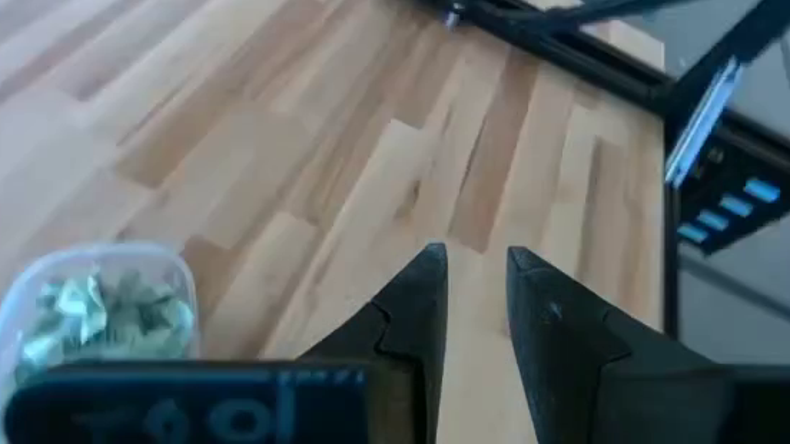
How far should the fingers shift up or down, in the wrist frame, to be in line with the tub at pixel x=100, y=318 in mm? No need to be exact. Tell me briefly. Roughly 100 millimetres down.
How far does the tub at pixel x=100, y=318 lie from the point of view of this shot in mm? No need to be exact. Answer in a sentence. I'd estimate 258 millimetres.
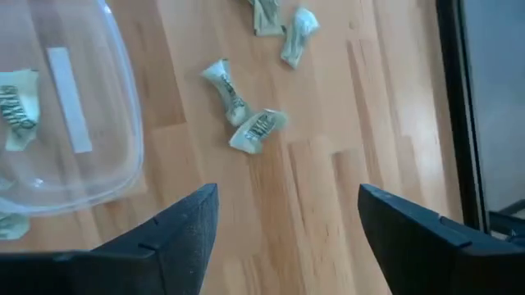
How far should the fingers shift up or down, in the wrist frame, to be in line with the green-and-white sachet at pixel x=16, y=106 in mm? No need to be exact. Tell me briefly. Roughly 19 millimetres up.
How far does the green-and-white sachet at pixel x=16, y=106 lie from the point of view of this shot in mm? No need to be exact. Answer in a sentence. I'd estimate 183 millimetres.
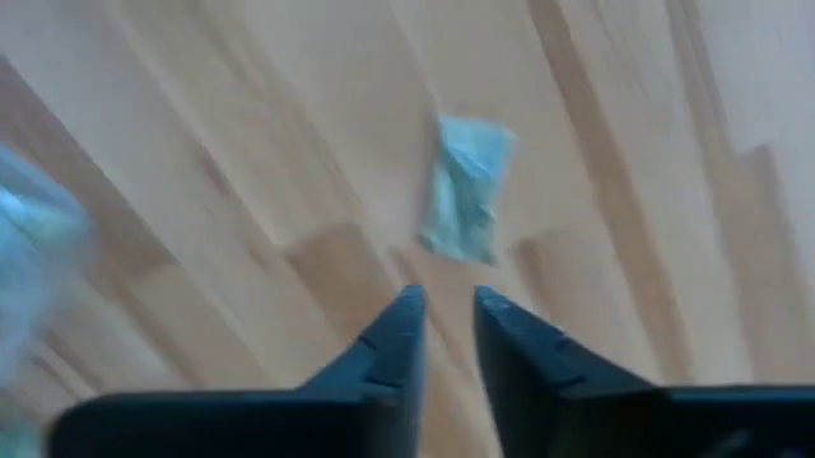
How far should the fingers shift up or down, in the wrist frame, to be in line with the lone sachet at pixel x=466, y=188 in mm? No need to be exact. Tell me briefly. Roughly 11 millimetres up.
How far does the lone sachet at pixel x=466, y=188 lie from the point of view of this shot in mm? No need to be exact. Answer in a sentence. I'd estimate 174 millimetres.
